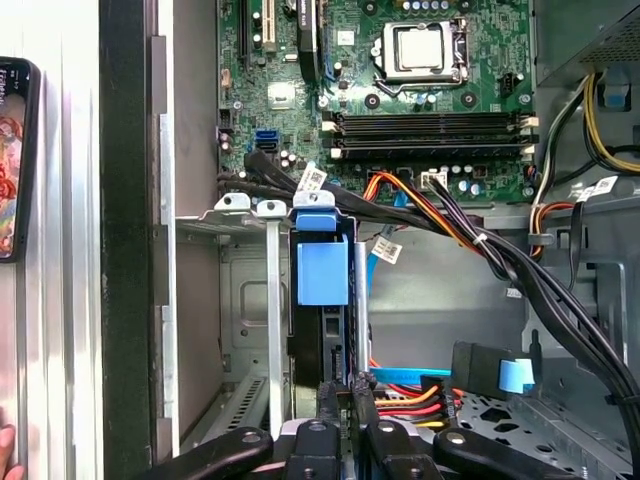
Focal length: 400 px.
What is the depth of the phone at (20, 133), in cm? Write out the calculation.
Actual size: about 16.2 cm
Edge pixels: (20, 58), (20, 258)
Size in pixels = 258 - 58 = 200 px
Distance = focal length * actual size / size in pixels = 400 * 16.2 / 200 = 32.4 cm
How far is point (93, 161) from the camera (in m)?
0.327
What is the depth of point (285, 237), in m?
0.171
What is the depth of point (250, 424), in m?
0.219
